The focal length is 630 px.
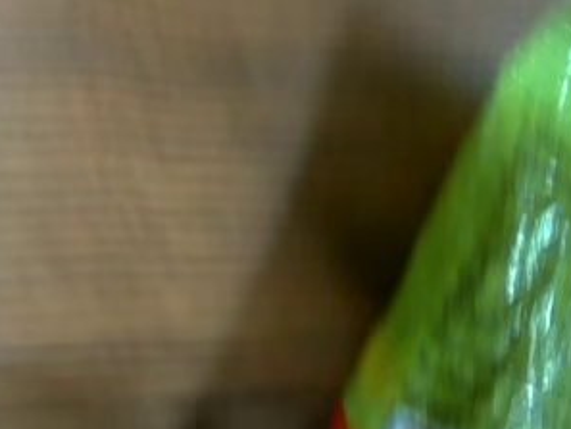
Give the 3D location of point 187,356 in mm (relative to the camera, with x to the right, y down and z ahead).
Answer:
(-18, 26, 110)

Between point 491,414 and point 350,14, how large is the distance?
2.68 inches

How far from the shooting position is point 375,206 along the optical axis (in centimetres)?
11.6

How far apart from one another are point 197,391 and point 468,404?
0.046m

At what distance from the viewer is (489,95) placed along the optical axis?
120 millimetres

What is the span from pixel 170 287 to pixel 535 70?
0.065 metres

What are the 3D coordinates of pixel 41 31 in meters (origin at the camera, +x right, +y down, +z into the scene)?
(-0.038, -0.028, 0.094)

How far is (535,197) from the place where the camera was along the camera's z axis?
0.320ft

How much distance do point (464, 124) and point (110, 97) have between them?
6.3cm

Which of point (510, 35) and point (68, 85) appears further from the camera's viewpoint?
point (510, 35)

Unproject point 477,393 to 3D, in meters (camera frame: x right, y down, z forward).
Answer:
(0.029, 0.027, 0.098)

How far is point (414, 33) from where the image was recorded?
0.113 metres

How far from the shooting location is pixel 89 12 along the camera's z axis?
0.096 meters

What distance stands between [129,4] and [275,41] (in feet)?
0.080

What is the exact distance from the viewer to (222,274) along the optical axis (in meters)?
0.109

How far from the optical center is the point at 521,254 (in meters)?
0.098

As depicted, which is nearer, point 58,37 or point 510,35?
point 58,37

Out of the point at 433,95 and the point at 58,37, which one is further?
the point at 433,95

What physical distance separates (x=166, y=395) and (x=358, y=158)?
54 mm

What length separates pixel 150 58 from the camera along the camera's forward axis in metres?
0.100

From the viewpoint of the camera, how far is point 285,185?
0.110 metres
